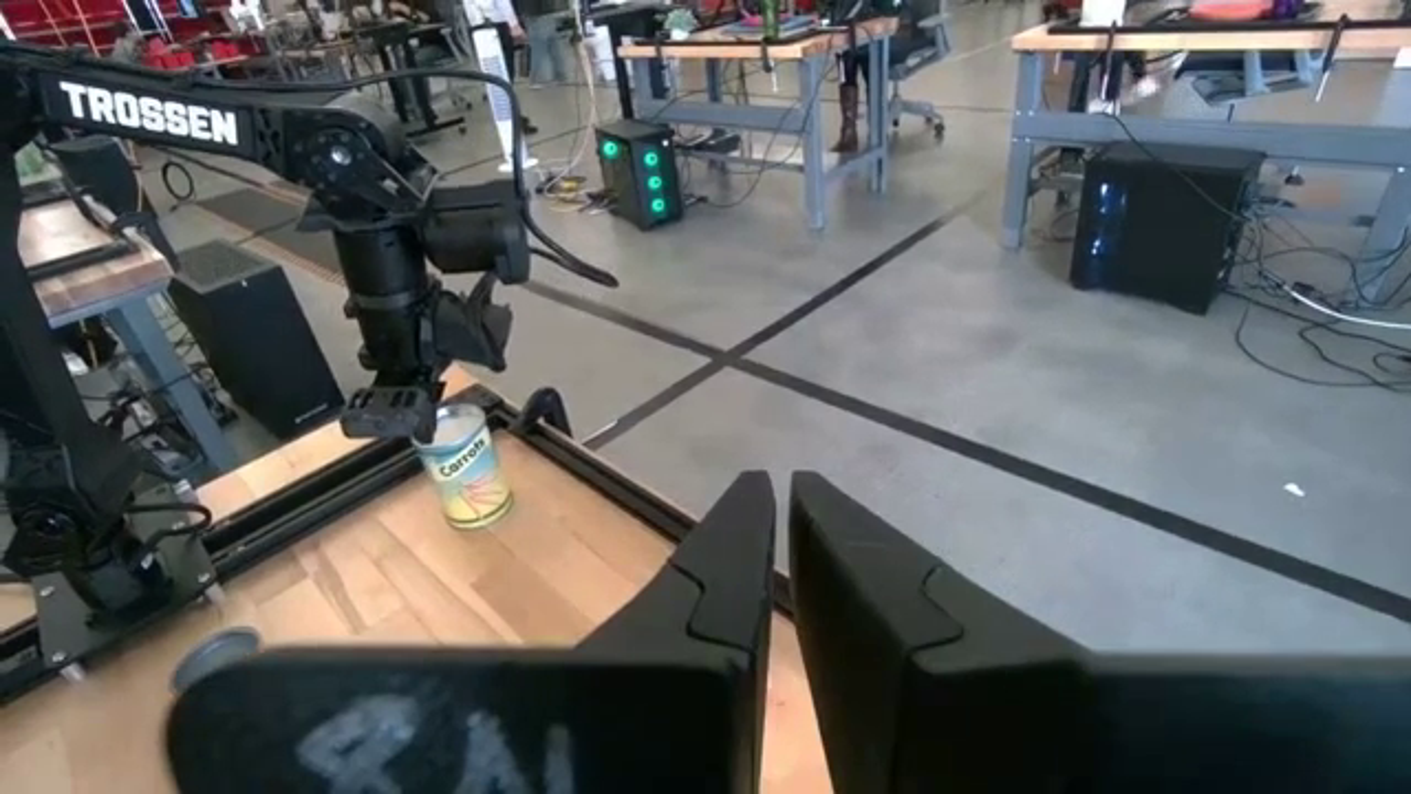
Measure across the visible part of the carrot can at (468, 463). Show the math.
Physical size ≈ 6.2 cm
Opposite edges: (429, 476), (496, 454)
Size in the image = √((496 − 429)² + (476 − 454)²) = 71 px
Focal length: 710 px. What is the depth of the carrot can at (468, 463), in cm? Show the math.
Depth = focal length × physical size / size in the image = 710 × 6.2 / 71 = 62.0 cm
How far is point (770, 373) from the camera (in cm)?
253.9
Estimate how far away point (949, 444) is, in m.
2.085
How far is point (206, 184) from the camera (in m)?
5.956
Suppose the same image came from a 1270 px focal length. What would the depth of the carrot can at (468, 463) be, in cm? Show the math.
Depth = focal length × physical size / size in the image = 1270 × 6.2 / 71 = 110.9 cm
